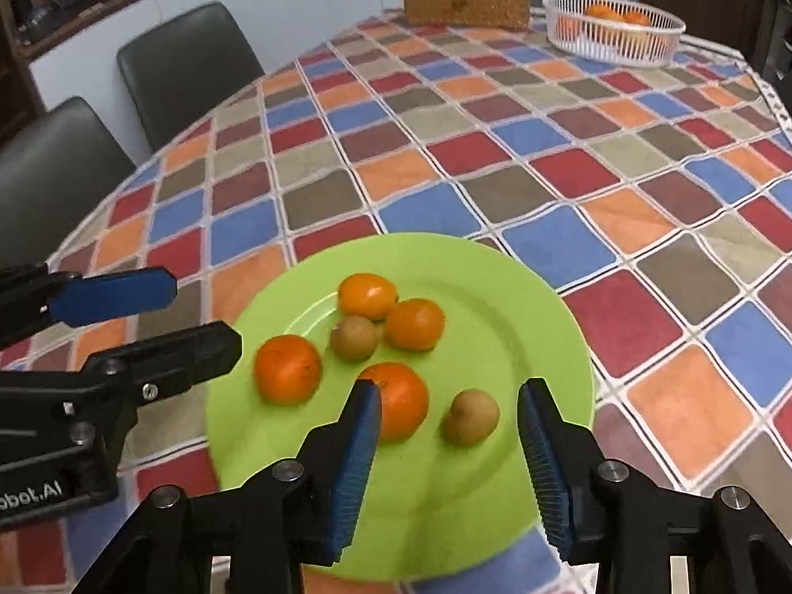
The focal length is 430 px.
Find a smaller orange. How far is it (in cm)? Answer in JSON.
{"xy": [414, 324], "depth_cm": 23.5}
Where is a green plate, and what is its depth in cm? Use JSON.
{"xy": [441, 508], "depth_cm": 18.2}
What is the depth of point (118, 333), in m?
0.274
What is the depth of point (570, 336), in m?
0.235
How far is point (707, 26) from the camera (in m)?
1.626
